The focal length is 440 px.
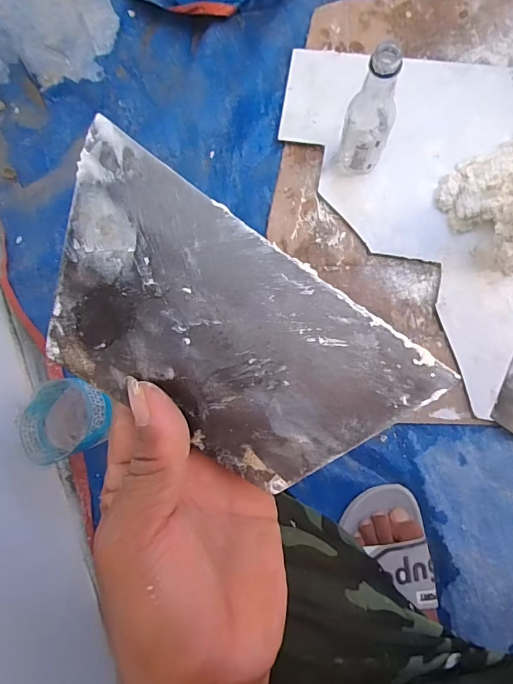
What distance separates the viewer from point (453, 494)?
563mm

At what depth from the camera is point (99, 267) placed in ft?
0.501

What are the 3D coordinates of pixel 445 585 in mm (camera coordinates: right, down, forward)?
(239, 308, 555)

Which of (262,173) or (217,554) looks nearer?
(217,554)

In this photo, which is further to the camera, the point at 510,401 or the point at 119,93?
the point at 119,93

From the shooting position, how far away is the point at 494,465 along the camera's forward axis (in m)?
0.568

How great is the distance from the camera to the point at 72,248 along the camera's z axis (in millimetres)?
151

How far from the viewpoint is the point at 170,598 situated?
0.495ft

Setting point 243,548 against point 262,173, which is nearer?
point 243,548

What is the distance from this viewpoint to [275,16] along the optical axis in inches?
26.20

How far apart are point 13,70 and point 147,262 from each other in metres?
0.774

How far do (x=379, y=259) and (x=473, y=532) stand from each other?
1.228ft

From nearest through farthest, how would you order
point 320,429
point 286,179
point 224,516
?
point 320,429 → point 224,516 → point 286,179

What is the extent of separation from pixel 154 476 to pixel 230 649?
6.9 cm

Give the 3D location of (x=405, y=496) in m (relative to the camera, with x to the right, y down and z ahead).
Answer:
(0.190, 0.197, 0.558)

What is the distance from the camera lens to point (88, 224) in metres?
0.146

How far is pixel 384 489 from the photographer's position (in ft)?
1.847

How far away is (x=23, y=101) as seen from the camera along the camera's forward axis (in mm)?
715

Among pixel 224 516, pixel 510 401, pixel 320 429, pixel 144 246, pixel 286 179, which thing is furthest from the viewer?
pixel 286 179

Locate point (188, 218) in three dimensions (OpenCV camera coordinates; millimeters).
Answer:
(-22, -40, 140)

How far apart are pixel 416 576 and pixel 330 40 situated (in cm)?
74.9

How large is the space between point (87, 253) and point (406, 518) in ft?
1.748

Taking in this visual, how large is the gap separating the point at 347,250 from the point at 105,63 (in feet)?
1.548
